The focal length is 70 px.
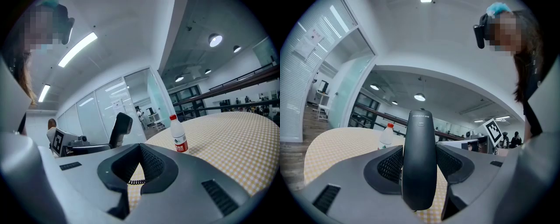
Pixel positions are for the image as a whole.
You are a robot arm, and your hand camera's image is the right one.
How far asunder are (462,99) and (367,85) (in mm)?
6362

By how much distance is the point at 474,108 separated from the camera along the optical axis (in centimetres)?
418.1

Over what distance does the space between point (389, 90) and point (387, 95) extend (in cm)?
43.5

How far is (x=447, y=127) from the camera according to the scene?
600.7 cm

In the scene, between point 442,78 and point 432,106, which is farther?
point 432,106

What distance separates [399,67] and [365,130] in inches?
58.92

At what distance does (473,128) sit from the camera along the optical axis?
552.3 centimetres

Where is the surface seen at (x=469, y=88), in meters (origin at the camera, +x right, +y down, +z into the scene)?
(1.145, -0.560, 1.238)

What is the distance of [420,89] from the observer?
14.648 feet

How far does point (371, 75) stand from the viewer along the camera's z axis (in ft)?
10.75

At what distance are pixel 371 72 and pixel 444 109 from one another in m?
6.47

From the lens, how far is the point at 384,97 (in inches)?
164.39

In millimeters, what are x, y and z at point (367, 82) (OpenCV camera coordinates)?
(-3309, -1986, 3403)

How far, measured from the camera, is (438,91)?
4028mm

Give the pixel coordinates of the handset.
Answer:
[419, 161]

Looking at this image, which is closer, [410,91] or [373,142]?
[373,142]

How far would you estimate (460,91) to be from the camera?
3261 mm

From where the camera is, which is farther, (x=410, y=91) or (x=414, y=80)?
(x=410, y=91)
